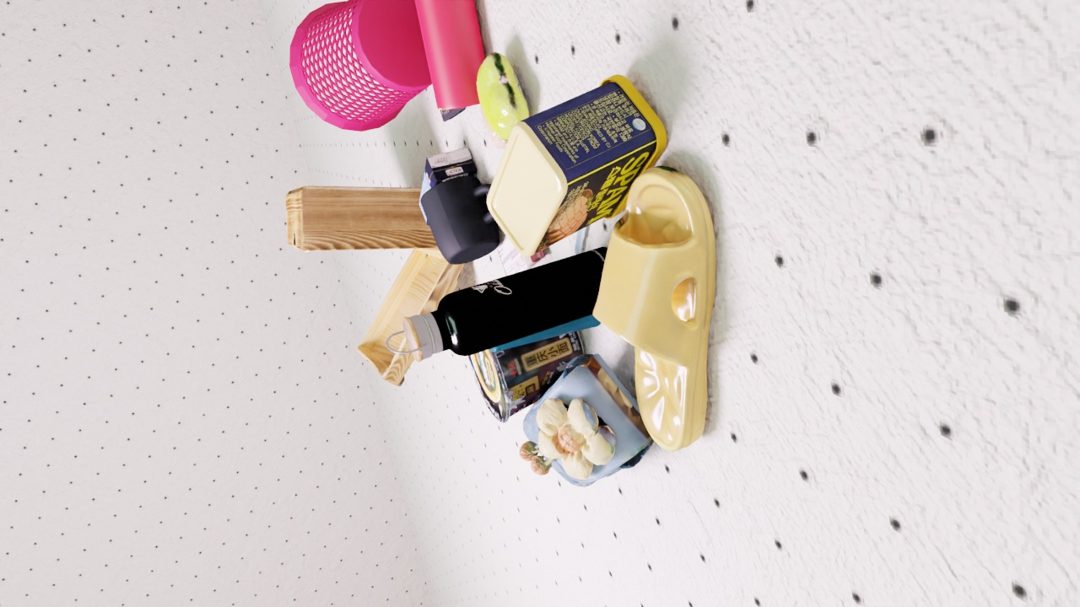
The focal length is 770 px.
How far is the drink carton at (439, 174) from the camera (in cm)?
109.3
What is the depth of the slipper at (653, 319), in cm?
64.9
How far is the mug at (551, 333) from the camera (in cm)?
81.8
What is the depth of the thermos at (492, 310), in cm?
73.0
